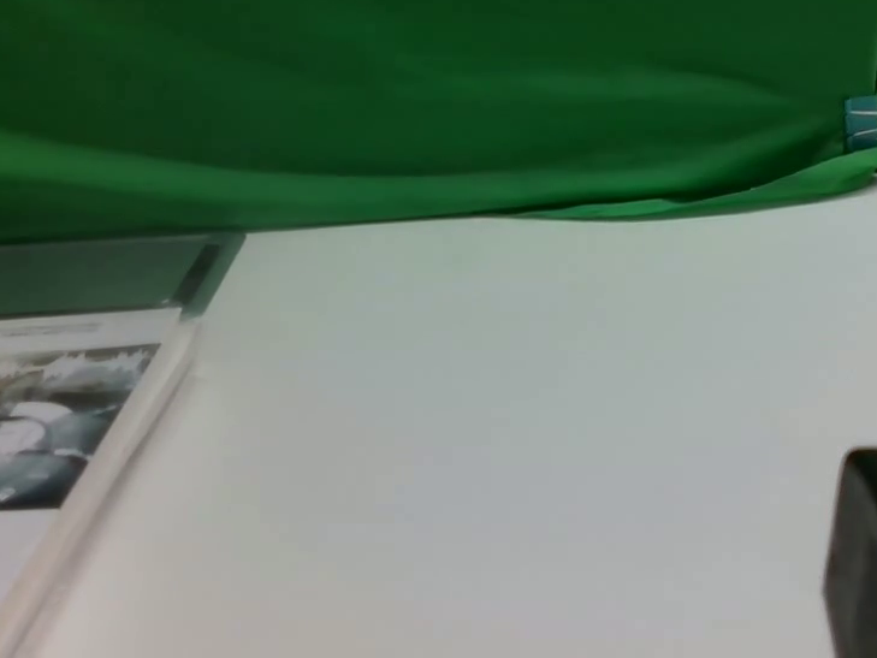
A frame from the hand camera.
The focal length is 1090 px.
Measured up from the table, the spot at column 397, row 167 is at 2.7 cm.
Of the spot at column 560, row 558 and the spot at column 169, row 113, the spot at column 169, row 113 is higher.
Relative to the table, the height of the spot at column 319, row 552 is 0.0 cm.
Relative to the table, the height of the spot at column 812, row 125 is 3.4 cm.
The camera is 25.9 cm above the table.
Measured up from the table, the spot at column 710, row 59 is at 7.8 cm.
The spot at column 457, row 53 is 9.3 cm above the table.
